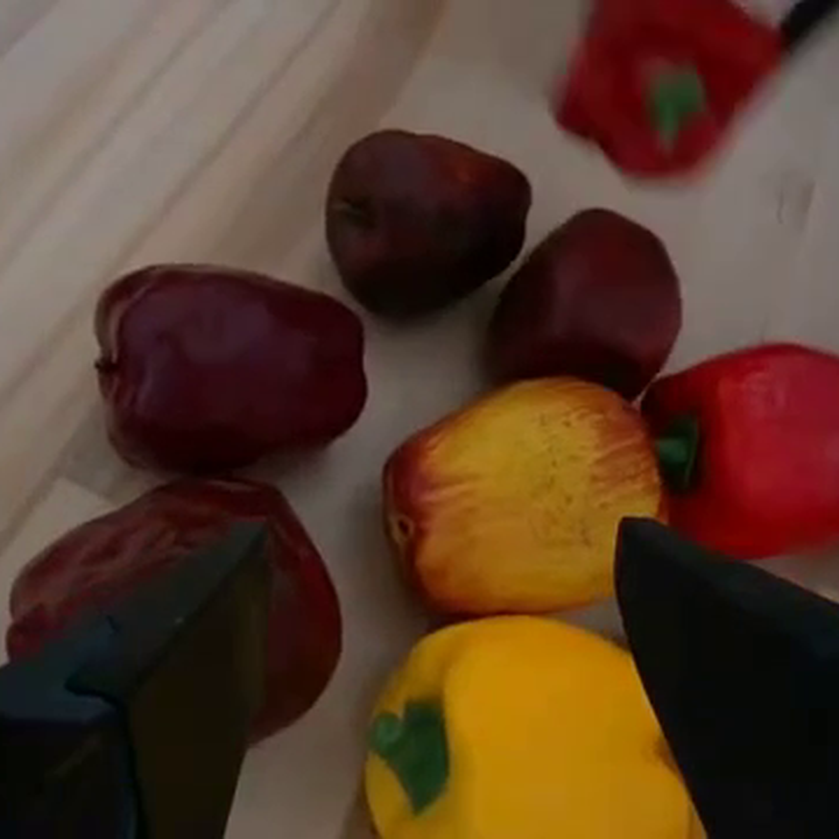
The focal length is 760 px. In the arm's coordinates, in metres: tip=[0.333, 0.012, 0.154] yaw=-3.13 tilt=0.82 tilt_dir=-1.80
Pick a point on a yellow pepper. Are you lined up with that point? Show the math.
Yellow pepper: at (516, 742)
Where the gripper would land if it went straight down: (333, 658)
Gap right in the image: about 0.045 m
Gap up in the image: about -0.021 m
Image right, in the arm's axes = (cos(yaw), sin(yaw)) = (cos(-3.13), sin(-3.13)) = (-1.000, -0.012)
Image up, in the arm's axes = (-sin(yaw), cos(yaw)) = (0.012, -1.000)
Move = gap right * image right + gap up * image up = 0.045 * (-1.000, -0.012) + (-0.021) * (0.012, -1.000) = (-0.045, 0.020) m
Target = tip + move = (0.333, 0.012) + (-0.045, 0.020) = (0.288, 0.032) m
Distance to move = sqrt((-0.045)^2 + 0.020^2) = 0.049 m
Lined up (within 0.02 m)? 0.049 >= 0.02, so no
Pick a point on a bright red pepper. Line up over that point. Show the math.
Bright red pepper: at (718, 50)
Where the gripper would land if it went straight down: (333, 658)
Gap right in the image: about 0.085 m
Gap up in the image: about 0.146 m
Image right, in the arm's axes = (cos(yaw), sin(yaw)) = (cos(-3.13), sin(-3.13)) = (-1.000, -0.012)
Image up, in the arm's axes = (-sin(yaw), cos(yaw)) = (0.012, -1.000)
Move = gap right * image right + gap up * image up = 0.085 * (-1.000, -0.012) + 0.146 * (0.012, -1.000) = (-0.083, -0.147) m
Target = tip + move = (0.333, 0.012) + (-0.083, -0.147) = (0.250, -0.135) m
Distance to move = sqrt((-0.083)^2 + (-0.147)^2) = 0.169 m
Already lined up (within 0.02 m)? 0.169 >= 0.02, so no
